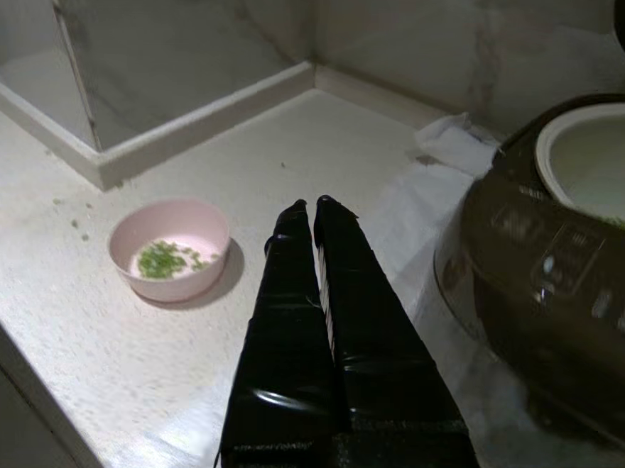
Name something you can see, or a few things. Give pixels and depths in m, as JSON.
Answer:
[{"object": "pink bowl", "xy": [170, 257], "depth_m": 0.471}, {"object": "rice cooker", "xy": [591, 289], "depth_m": 0.214}]

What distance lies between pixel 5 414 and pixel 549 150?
2.534 feet

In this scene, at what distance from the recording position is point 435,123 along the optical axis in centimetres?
60.2

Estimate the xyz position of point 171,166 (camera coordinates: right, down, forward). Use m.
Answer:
(-0.191, -0.090, 0.600)

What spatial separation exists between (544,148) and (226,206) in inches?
13.36

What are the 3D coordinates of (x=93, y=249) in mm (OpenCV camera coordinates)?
(-241, 17, 482)

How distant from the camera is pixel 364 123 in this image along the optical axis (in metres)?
0.705

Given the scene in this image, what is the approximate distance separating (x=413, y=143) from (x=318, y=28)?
0.856 ft

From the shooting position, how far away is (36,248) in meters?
0.476

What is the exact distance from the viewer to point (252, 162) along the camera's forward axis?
61.8 centimetres

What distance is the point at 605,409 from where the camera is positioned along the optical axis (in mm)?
203

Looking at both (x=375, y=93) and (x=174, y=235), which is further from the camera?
(x=375, y=93)

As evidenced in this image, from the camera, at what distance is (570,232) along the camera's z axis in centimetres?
23.5

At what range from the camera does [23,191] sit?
545 millimetres

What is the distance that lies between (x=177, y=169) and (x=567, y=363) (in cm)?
50.6

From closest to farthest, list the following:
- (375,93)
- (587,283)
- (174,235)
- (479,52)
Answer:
(587,283)
(174,235)
(479,52)
(375,93)

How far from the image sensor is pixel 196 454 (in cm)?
32.7

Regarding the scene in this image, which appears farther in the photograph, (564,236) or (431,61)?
(431,61)
